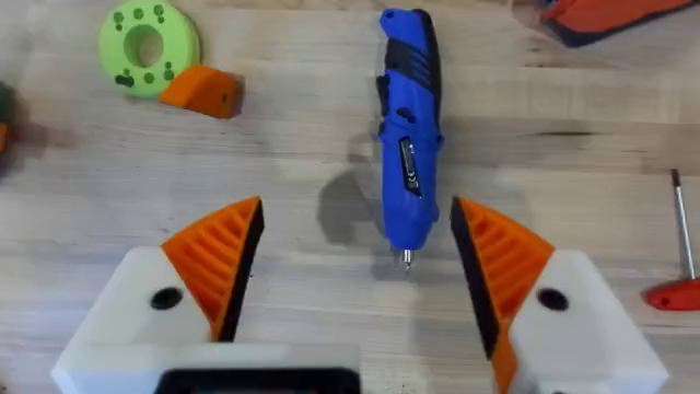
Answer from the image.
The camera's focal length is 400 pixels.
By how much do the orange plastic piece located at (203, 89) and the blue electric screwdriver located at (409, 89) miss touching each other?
Approximately 12.6 cm
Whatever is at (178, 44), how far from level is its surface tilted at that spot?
Approximately 1 deg
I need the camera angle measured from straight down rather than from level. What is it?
Approximately 7 deg
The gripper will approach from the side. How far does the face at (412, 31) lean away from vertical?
Approximately 87 deg
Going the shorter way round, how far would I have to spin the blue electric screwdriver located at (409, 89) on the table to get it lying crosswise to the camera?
Approximately 87 deg
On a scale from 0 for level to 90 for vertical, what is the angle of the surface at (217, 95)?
Approximately 88 deg
